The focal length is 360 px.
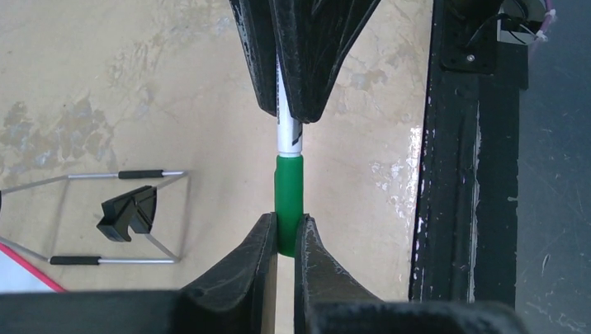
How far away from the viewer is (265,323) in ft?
0.26

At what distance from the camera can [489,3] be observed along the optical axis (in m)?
0.41

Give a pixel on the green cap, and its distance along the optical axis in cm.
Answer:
[288,196], 14.0 cm

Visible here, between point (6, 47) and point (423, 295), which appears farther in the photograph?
point (6, 47)

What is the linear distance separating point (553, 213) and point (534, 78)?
173mm

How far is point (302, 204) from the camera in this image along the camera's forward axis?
143 millimetres

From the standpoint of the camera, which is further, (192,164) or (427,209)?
(192,164)

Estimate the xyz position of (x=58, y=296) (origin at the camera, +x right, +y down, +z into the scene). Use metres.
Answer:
(-0.023, 0.013, 0.035)

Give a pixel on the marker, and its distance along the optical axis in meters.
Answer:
[288,140], 0.136 meters

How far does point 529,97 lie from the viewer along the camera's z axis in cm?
43.3

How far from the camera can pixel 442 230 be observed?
39.9cm

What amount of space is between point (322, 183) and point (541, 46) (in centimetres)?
34.4

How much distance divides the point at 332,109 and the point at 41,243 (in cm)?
38.0

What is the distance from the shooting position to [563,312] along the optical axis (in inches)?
14.52

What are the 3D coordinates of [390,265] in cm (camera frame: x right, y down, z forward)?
(10.8, 11.2, 39.7)

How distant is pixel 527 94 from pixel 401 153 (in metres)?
0.18

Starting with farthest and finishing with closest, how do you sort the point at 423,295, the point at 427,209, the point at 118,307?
the point at 427,209, the point at 423,295, the point at 118,307

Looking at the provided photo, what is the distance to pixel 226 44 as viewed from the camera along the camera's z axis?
480mm

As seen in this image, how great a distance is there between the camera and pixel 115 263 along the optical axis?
1.341 ft
